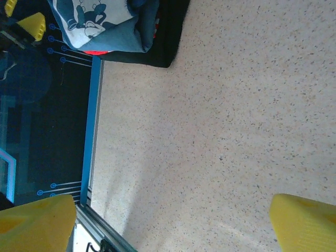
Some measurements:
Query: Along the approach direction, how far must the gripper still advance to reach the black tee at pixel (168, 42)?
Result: 37.7 cm.
